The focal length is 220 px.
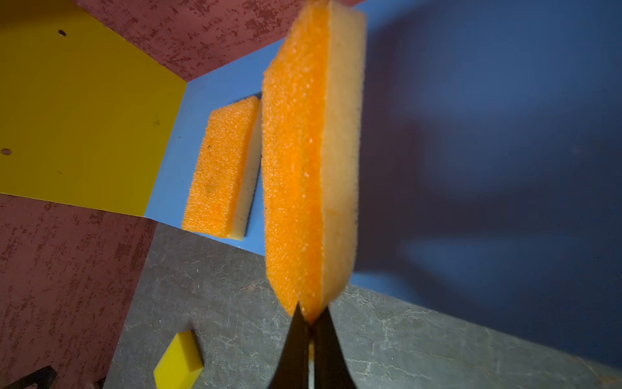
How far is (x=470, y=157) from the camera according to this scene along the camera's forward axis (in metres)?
0.107

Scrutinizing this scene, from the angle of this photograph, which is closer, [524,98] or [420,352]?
[524,98]

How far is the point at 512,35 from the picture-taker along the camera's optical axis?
112mm

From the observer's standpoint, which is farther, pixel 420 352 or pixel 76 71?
pixel 76 71

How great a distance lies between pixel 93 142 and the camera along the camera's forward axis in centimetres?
25.8

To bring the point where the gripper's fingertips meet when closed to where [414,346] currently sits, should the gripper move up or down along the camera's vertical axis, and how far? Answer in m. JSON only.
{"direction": "down", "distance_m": 0.097}

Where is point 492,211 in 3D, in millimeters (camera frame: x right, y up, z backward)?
(83, -9, -97)

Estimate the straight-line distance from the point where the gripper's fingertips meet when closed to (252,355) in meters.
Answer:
0.294

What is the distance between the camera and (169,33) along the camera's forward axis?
413 millimetres

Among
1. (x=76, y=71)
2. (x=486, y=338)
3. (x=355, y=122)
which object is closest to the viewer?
(x=355, y=122)

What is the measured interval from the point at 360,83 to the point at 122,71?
338 millimetres

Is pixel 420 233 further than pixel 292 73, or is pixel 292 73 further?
pixel 420 233

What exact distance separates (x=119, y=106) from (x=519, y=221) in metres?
0.390

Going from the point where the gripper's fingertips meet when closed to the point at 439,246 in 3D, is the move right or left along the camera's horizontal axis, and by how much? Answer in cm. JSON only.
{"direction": "right", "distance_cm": 6.5}

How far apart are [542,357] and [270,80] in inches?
10.89

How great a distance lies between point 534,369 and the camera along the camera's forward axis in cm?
17.3

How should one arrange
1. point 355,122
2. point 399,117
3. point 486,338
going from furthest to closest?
point 486,338, point 399,117, point 355,122

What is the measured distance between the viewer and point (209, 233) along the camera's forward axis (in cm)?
17.8

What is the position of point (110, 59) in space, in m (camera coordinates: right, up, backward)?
(-0.240, 0.148, -0.267)

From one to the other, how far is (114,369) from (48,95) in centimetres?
59.1

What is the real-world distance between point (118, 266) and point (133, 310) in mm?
122

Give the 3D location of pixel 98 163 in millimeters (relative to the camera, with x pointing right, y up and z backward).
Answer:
(-249, 29, -263)

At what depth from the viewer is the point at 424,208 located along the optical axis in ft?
0.372

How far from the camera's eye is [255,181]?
189 mm

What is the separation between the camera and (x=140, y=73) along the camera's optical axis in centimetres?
29.2

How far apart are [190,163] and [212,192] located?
0.341ft

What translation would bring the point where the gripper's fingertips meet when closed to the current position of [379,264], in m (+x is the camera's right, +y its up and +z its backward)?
(0.040, 0.012, -0.024)
